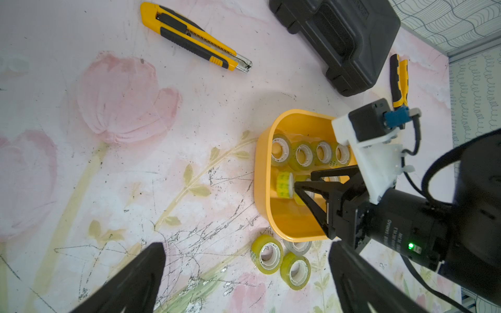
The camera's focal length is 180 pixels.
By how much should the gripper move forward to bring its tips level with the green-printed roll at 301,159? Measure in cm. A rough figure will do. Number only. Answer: 20
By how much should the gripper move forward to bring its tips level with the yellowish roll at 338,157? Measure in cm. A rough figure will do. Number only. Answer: 22
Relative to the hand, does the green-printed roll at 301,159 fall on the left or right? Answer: right
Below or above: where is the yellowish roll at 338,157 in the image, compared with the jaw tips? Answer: above
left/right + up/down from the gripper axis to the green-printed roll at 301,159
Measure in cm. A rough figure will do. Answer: right: 9, down: 5
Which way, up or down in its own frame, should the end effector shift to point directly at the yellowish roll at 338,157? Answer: down
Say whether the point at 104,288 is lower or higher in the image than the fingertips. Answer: lower
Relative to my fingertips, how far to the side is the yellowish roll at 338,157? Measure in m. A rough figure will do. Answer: right: 0.16
